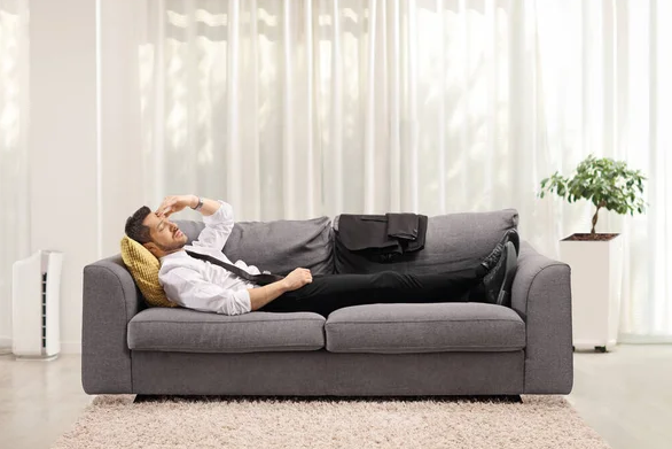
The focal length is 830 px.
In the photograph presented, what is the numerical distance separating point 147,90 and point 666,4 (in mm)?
3491

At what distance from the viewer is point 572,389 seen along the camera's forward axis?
4.12 meters

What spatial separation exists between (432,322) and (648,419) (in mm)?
1007

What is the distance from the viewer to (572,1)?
5.55m

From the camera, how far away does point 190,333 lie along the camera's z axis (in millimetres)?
3687

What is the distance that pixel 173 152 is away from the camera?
5611 mm

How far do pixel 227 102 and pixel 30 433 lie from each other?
9.08 feet

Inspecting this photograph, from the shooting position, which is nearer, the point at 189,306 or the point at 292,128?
the point at 189,306

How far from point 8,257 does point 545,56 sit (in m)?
3.81

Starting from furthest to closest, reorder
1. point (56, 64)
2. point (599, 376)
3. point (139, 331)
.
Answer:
point (56, 64) → point (599, 376) → point (139, 331)

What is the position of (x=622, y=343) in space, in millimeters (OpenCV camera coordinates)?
(1852, 772, 5396)

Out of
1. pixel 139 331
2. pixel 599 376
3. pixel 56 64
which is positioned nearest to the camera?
pixel 139 331

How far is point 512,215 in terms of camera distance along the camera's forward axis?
435 centimetres

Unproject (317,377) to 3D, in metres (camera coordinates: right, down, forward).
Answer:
(-0.08, 0.68, 3.73)

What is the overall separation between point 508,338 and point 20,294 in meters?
2.98

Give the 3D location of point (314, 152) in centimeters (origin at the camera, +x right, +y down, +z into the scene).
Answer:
(-14, -48, 556)

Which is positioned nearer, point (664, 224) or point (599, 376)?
point (599, 376)

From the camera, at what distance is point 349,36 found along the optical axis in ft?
18.4

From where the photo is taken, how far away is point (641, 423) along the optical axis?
3.52 meters

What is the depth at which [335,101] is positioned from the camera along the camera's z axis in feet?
18.1

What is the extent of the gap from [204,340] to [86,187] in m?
1.96

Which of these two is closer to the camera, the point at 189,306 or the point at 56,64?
the point at 189,306

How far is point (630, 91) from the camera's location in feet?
18.2
